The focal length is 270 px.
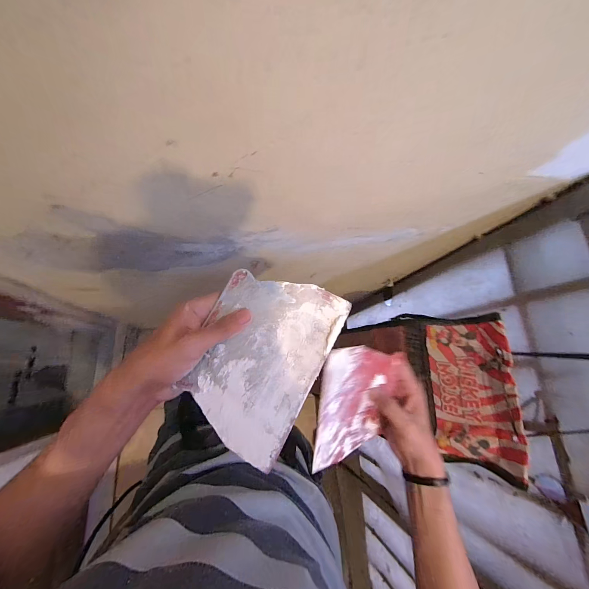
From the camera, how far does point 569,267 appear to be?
0.36 m

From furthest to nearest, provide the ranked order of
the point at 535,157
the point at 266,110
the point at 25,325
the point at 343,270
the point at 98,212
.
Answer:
the point at 25,325
the point at 343,270
the point at 98,212
the point at 535,157
the point at 266,110

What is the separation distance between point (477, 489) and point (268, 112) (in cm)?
67.2

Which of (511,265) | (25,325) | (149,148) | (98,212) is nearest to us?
(149,148)

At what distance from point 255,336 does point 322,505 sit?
316mm

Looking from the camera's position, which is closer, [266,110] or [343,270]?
[266,110]

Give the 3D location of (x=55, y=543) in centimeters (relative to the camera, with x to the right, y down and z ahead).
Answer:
(-21.6, 22.5, 24.6)

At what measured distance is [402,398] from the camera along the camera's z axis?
39.1 centimetres

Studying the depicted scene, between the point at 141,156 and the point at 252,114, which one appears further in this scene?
the point at 141,156

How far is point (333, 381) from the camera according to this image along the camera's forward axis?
338 millimetres

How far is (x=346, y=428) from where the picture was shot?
375 mm

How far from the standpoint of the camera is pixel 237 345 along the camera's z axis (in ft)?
0.92

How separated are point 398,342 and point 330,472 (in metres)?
0.84

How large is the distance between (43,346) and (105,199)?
27.54 inches

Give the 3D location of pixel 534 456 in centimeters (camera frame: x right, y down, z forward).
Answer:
(35.7, 24.1, 40.6)

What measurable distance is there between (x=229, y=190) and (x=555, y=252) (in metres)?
0.46

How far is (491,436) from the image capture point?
0.46 metres

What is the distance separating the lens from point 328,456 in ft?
1.22

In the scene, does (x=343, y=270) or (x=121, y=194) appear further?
(x=343, y=270)

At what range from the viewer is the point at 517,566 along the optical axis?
426mm

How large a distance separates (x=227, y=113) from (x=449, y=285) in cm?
53.1

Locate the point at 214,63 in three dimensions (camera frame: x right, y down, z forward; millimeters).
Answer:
(-66, -190, 224)

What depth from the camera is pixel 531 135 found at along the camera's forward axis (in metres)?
0.28
